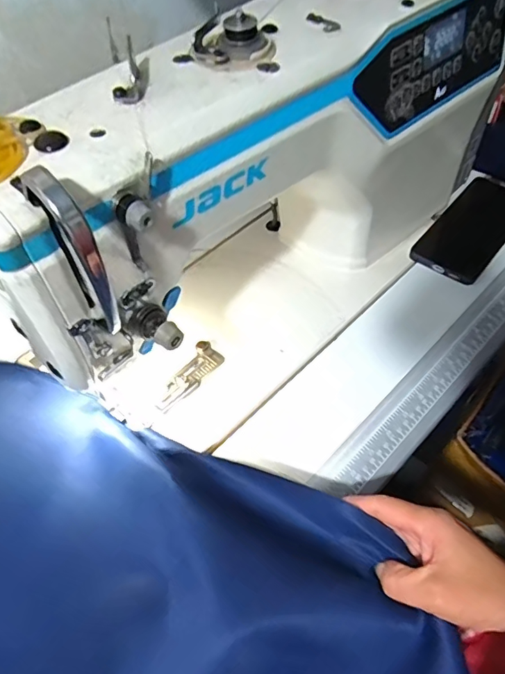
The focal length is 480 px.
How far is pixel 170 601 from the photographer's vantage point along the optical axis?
0.30 meters

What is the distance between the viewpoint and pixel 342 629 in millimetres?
307

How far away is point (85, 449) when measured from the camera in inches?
15.74

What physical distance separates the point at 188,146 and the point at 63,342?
134 millimetres

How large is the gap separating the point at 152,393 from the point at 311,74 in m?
0.27

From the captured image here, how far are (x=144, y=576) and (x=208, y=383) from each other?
0.18 meters

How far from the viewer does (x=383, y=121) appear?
0.39 meters

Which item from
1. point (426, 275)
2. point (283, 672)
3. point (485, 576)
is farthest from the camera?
point (426, 275)

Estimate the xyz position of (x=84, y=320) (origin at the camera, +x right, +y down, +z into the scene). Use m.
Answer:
(-0.101, -0.007, 0.300)

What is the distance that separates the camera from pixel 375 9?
366mm

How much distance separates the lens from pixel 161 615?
0.991 feet

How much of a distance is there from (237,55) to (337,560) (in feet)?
1.09

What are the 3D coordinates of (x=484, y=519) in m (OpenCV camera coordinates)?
(0.339, 0.267, 0.656)

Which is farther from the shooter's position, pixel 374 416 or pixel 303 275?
pixel 303 275

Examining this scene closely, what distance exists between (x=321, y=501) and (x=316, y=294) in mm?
239

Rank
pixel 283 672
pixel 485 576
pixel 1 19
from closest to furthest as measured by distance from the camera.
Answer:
pixel 485 576 → pixel 283 672 → pixel 1 19

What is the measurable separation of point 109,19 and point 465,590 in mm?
805

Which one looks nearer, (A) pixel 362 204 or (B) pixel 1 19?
(A) pixel 362 204

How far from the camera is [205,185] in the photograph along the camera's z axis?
0.31 metres

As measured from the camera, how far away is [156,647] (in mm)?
293

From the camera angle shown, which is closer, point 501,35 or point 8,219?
point 8,219

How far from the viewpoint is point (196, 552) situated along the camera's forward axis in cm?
32.1

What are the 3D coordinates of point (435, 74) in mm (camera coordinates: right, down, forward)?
(143, -199, 408)
